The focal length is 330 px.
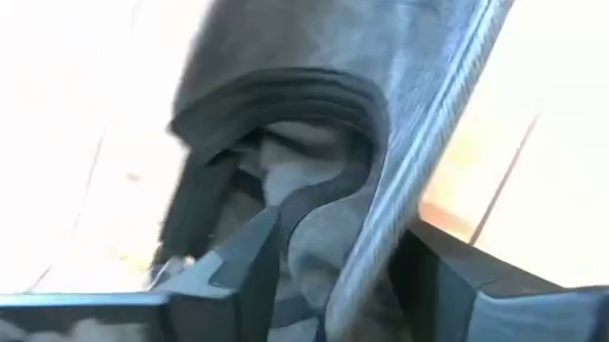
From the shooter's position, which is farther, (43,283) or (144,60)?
(43,283)

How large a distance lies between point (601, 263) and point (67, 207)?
38.7 cm

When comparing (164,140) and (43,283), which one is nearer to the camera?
(164,140)

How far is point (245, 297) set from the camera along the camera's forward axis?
6.1 centimetres

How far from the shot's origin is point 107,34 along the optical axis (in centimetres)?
25.7

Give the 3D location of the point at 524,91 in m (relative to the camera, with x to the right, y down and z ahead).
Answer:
(0.127, -0.046, 0.189)

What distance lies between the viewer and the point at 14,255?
305mm

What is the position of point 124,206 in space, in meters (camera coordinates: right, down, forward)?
(-0.146, 0.029, 0.268)

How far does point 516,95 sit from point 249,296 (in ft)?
0.65

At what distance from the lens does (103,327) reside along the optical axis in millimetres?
34

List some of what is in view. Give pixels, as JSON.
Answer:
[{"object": "dark hat", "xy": [308, 205]}]

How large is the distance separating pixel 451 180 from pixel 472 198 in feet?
0.06

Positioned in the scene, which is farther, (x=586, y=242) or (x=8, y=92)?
(x=8, y=92)

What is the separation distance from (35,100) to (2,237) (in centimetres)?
13.4

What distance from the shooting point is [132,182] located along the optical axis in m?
0.26

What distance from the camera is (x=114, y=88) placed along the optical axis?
260 mm

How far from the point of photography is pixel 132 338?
3.5cm

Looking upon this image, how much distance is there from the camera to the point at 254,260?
68mm
